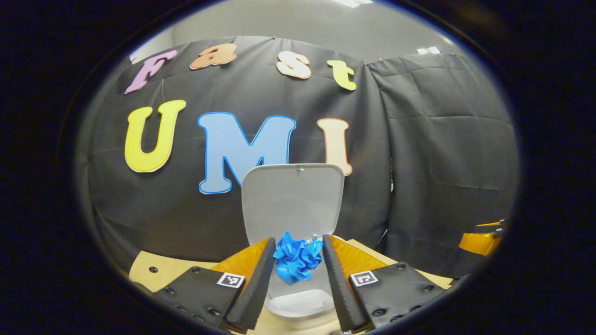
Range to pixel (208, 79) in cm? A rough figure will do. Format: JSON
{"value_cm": 44}

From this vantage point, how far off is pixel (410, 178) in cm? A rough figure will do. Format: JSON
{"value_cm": 55}

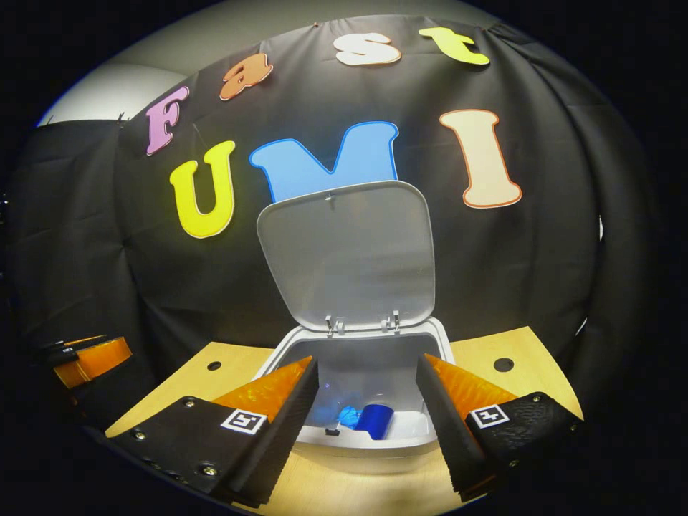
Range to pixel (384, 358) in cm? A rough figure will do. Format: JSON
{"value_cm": 31}

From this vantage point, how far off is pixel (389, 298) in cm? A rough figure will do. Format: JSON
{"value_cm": 28}

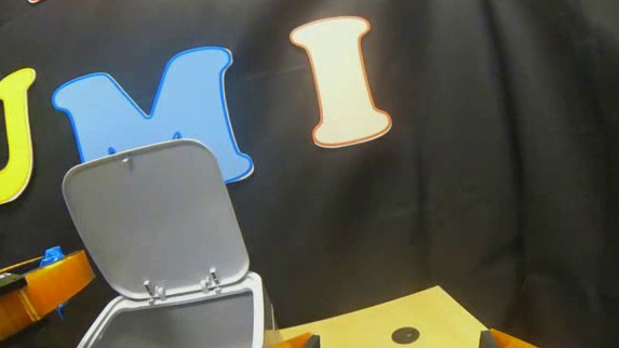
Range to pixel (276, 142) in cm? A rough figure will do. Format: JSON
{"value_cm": 68}

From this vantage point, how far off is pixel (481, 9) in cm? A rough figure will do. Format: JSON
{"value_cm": 69}

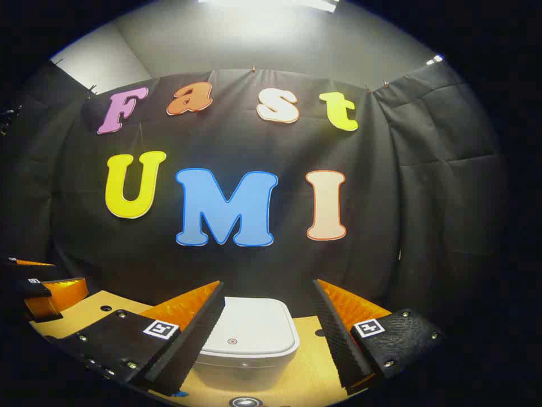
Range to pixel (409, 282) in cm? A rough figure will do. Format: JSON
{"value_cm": 56}

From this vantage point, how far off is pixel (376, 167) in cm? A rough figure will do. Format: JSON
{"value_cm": 71}

